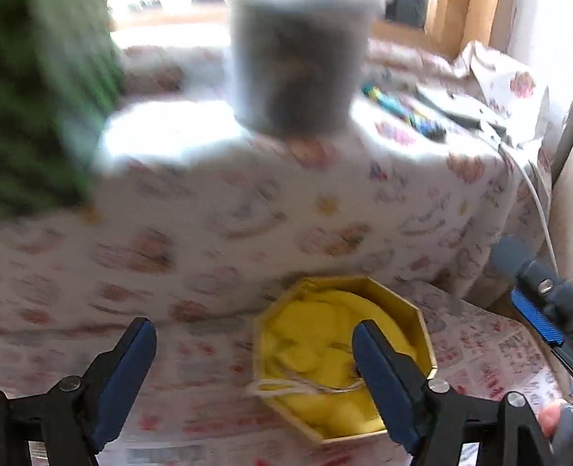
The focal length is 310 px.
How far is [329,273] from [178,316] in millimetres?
123

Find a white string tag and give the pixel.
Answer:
(302, 388)

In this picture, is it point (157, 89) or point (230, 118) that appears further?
point (157, 89)

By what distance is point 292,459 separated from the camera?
16.2cm

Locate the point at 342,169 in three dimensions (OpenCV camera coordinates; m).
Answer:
(0.031, -0.035, 0.163)

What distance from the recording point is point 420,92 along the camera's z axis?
0.775 ft

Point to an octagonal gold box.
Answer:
(345, 356)

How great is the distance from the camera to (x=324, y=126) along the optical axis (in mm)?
166

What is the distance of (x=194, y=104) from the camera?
18.8 centimetres

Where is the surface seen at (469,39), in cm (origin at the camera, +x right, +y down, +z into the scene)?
(23.2, -23.4, 26.5)

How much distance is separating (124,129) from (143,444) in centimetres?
20.8

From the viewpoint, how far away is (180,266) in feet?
0.598

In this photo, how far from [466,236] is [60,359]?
0.388m

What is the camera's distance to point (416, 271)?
282mm

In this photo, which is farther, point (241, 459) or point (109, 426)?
point (241, 459)

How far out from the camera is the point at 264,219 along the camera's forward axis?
0.582ft

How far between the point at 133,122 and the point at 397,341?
233 millimetres

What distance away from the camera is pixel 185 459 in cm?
15.1

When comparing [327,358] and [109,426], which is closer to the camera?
[109,426]
